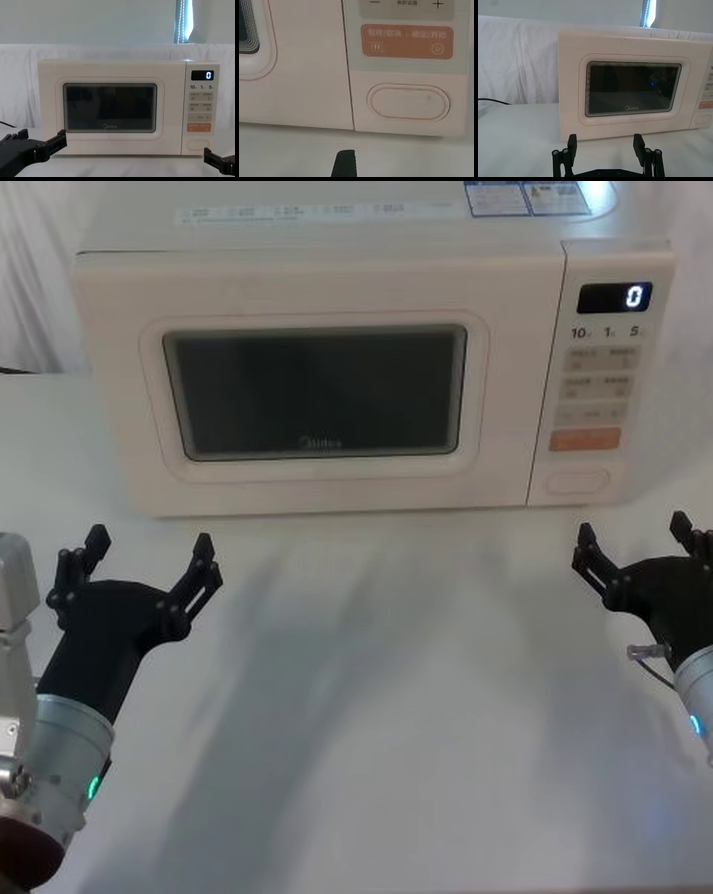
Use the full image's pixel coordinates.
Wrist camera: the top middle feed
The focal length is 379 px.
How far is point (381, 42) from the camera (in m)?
0.243
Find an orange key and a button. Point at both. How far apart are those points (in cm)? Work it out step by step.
Orange key: pixel (407, 41), depth ≈ 24.1 cm
Button: pixel (407, 101), depth ≈ 26.0 cm
Gap in the image plane ≈ 4.1 cm
Depth gap = 26.0 - 24.1 = 1.9 cm
Straight-line distance = sqrt(gap in the image plane^2 + depth gap^2) = sqrt(4.1^2 + 1.9^2) = 4.5 cm
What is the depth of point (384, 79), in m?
0.255
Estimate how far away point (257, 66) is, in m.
0.265
